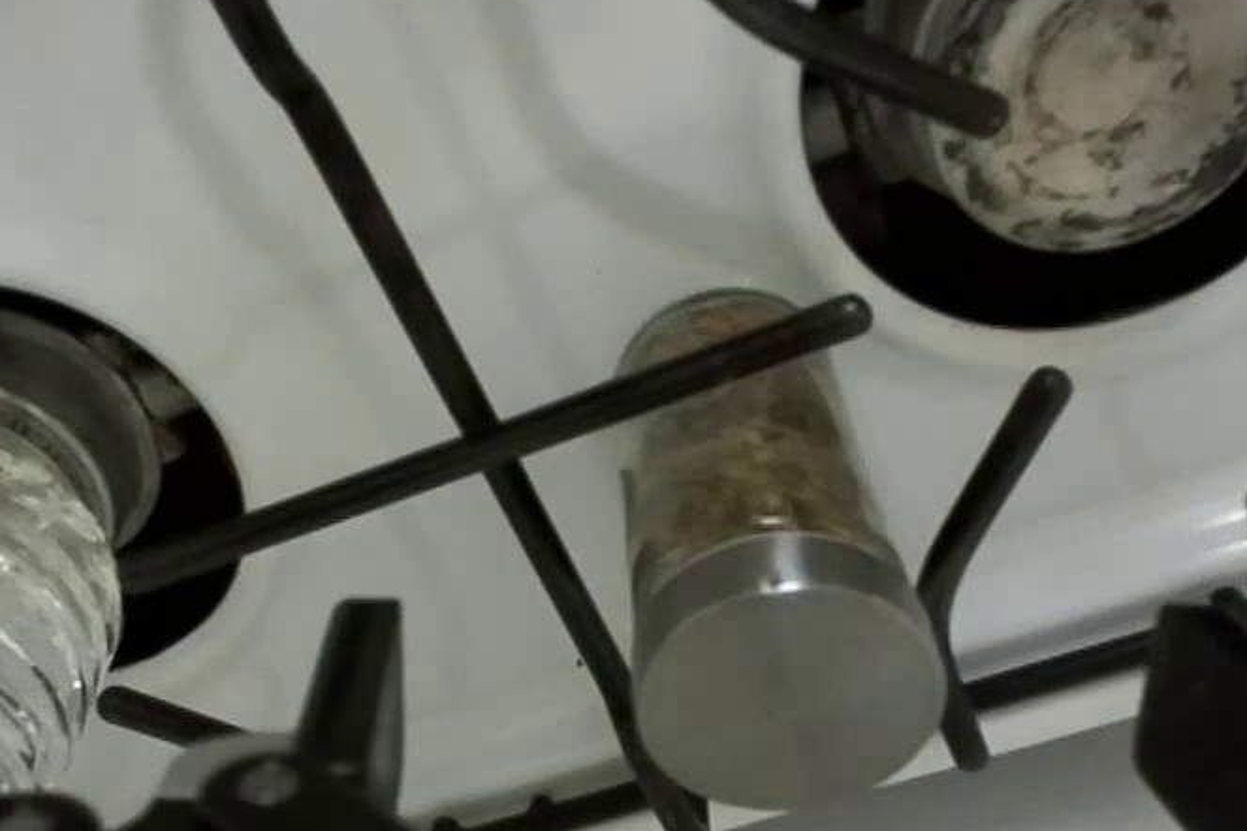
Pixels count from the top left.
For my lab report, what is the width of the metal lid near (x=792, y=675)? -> Roughly 4.2 cm.
